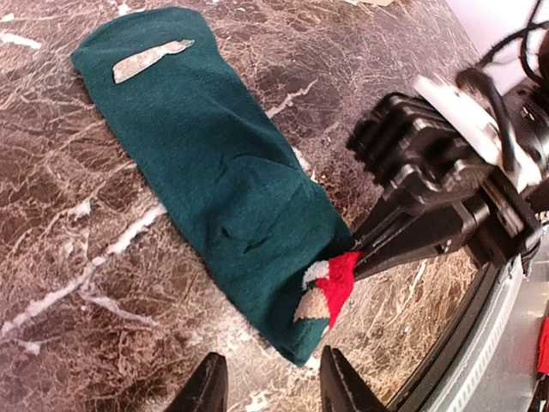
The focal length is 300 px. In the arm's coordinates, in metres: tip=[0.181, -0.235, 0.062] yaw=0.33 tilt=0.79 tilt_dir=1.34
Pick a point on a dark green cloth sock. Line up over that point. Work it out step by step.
Dark green cloth sock: at (227, 178)
Where the gripper would land: (220, 332)
Error right in the image ≈ 0.000 m
Error up in the image ≈ 0.077 m
Image right, in the arm's axes = (cos(yaw), sin(yaw)) = (cos(0.33), sin(0.33)) = (0.946, 0.324)
Image up, in the arm's axes = (-sin(yaw), cos(yaw)) = (-0.324, 0.946)
Move = error right × image right + error up × image up = 0.000 × (0.946, 0.324) + 0.077 × (-0.324, 0.946) = (-0.025, 0.073) m
Target = tip + move = (0.181, -0.235) + (-0.025, 0.073) = (0.156, -0.162) m
Length of the move = √((-0.025)² + 0.073²) = 0.077 m
Lined up to begin with (within 0.02 m)? 0.077 ≥ 0.02, so no
